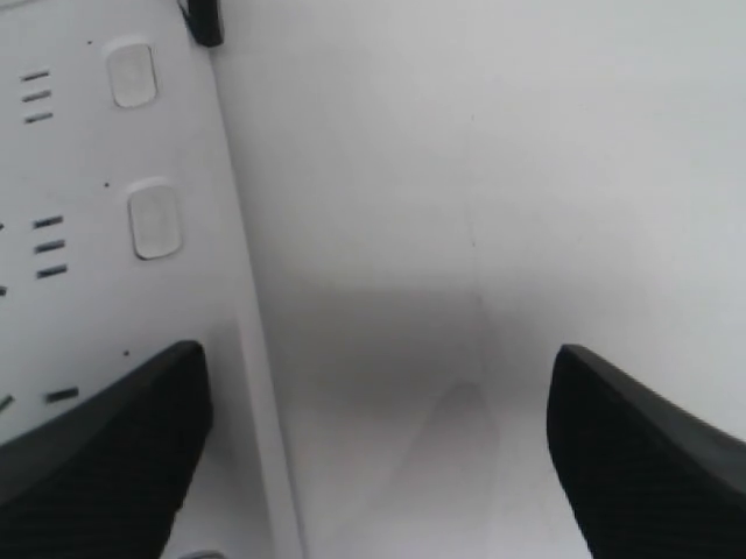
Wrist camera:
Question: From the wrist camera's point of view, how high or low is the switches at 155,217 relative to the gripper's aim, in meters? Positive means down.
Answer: -0.034

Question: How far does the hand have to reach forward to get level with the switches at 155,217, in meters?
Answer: 0.031

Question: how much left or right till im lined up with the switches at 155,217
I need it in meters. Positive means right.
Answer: -0.052

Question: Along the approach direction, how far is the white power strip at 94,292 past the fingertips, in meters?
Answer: 0.020

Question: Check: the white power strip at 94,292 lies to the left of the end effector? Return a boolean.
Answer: True

